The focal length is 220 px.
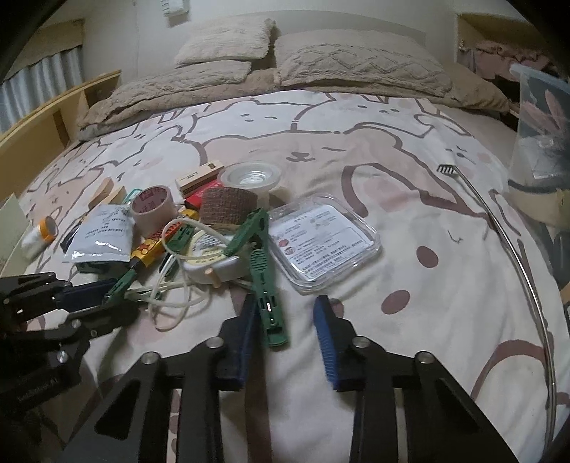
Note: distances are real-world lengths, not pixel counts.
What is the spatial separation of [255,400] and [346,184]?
197 millimetres

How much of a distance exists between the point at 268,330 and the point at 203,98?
76.1 cm

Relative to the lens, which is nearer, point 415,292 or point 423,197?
point 415,292

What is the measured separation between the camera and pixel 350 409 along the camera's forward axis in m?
0.081

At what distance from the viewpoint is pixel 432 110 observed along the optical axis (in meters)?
0.402

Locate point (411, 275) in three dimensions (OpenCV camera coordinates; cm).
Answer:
(8.3, 2.0, 13.0)

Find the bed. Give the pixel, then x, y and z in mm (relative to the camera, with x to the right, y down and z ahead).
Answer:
(410,171), at (146, -87, 221)

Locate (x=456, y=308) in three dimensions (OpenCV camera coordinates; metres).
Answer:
(0.109, 0.041, 0.107)

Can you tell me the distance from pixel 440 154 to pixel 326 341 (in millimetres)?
323

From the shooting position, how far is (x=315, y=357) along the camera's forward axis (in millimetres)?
103

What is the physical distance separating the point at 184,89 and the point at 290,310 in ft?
2.683

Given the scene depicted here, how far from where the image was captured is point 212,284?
0.130 meters

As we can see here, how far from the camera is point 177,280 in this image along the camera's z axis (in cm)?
14.1

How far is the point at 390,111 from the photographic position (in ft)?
1.327

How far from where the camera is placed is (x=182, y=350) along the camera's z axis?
4.21 inches

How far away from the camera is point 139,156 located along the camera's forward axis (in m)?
0.342

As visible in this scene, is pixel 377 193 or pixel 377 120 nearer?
pixel 377 193

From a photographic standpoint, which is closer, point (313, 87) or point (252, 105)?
point (252, 105)
